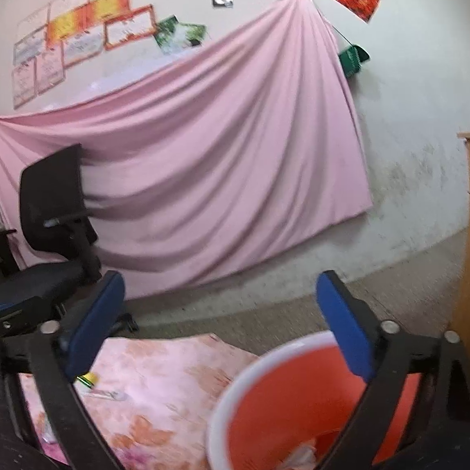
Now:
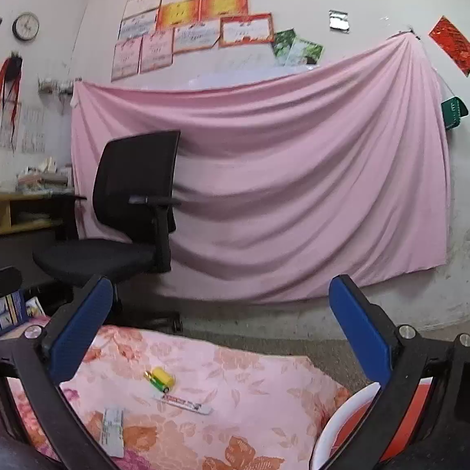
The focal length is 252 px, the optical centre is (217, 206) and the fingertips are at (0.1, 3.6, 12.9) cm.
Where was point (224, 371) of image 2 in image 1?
[133, 361]
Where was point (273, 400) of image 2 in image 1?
[172, 379]
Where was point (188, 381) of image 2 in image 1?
[107, 375]
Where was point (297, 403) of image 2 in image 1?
[193, 380]
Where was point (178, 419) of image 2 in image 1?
[100, 407]
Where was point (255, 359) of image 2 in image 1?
[159, 345]
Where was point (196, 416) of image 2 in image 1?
[113, 402]
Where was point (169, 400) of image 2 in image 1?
[93, 393]
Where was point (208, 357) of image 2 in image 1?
[120, 351]
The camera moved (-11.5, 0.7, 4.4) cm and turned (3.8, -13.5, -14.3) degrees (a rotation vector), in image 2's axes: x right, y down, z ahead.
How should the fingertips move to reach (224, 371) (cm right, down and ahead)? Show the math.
In image 1: (133, 361)
Lens distortion: too large to triangulate
Estimated depth ≈ 28.1 cm
Right of the camera ≈ 0.9 cm
Down from the camera ≈ 21.9 cm
From the fingertips = (right, down, depth) − fingertips = (0.9, 21.9, 28.1) − (0.1, 3.6, 12.9) = (0.8, 18.3, 15.2) cm
If I closed now, would that point be between the fingertips? no
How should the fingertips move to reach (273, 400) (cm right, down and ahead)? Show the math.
In image 1: (172, 379)
Lens distortion: too large to triangulate
Estimated depth ≈ 21.8 cm
Right of the camera ≈ 6.4 cm
Down from the camera ≈ 22.0 cm
From the fingertips = (right, down, depth) − fingertips = (6.4, 22.0, 21.8) − (0.1, 3.6, 12.9) = (6.3, 18.4, 8.9) cm
If I closed now, would that point be between the fingertips? no
